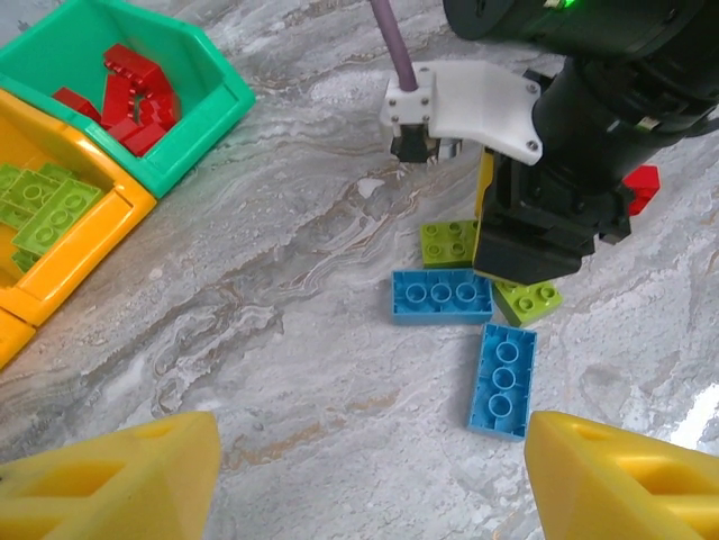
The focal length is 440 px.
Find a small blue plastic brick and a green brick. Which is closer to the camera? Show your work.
Small blue plastic brick: at (500, 402), depth ~ 25.5 cm
Green brick: at (73, 197), depth ~ 33.4 cm
Depths: 25.5 < 33.4
Answer: small blue plastic brick
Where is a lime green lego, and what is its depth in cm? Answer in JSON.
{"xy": [447, 241], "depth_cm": 30.3}
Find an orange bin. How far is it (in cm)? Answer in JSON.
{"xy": [108, 224], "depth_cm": 31.8}
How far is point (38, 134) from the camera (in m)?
0.341
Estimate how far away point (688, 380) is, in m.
0.266
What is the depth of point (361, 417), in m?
0.276
